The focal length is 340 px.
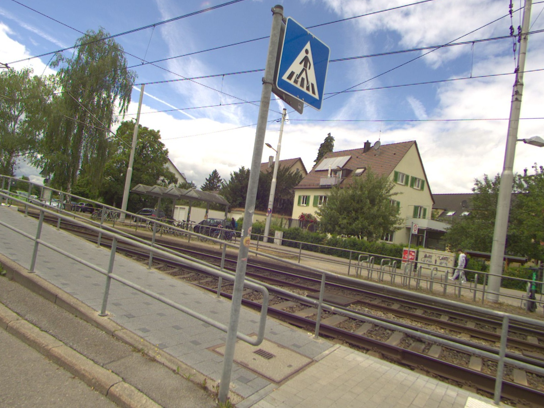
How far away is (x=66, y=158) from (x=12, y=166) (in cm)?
1149

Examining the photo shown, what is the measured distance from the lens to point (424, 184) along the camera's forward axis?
120 feet

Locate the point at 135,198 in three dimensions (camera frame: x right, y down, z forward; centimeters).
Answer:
(-1810, -72, 4436)

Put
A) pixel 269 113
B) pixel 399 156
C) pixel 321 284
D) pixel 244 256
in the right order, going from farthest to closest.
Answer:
pixel 399 156 > pixel 244 256 > pixel 321 284 > pixel 269 113

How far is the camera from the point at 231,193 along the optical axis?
143ft

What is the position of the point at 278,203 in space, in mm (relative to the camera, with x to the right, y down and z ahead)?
(1003, -71, 50072)

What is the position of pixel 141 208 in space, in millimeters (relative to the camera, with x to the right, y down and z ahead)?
(-19410, 643, 49762)

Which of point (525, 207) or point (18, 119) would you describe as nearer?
point (525, 207)

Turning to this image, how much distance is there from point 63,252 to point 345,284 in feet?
26.5

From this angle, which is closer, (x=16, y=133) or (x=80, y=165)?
(x=80, y=165)

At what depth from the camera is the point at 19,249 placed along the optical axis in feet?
18.9

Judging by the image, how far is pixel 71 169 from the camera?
26.8m

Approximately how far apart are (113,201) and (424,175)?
41653 millimetres

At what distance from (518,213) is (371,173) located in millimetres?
10470

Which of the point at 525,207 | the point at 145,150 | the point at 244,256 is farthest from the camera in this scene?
the point at 145,150

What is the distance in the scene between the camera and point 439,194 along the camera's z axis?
54.4 m

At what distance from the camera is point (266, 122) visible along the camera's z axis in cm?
269

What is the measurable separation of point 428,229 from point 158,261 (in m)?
29.6

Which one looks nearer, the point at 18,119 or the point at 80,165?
the point at 80,165

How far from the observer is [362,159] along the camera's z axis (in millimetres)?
38878

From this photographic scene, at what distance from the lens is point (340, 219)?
2646 cm

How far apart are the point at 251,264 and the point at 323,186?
87.0 ft

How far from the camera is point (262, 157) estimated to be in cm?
273
